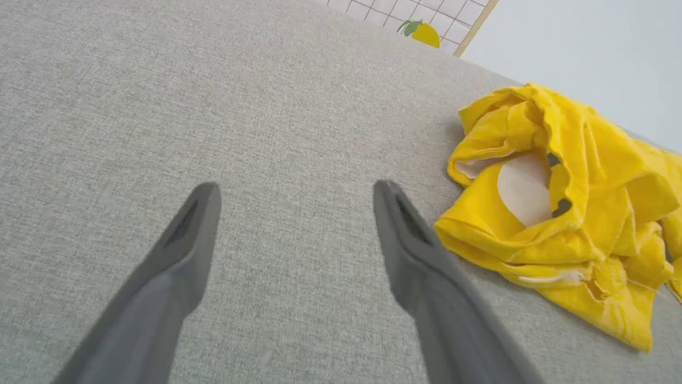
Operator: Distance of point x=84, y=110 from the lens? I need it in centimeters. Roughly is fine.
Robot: 18cm
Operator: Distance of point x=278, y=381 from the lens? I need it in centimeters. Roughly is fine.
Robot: 15cm
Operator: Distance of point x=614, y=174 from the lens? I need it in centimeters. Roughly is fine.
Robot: 23cm
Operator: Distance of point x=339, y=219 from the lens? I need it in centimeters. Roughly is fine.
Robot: 20cm
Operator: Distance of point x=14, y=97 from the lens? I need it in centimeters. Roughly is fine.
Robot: 17cm
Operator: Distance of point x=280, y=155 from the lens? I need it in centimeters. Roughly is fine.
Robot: 21cm
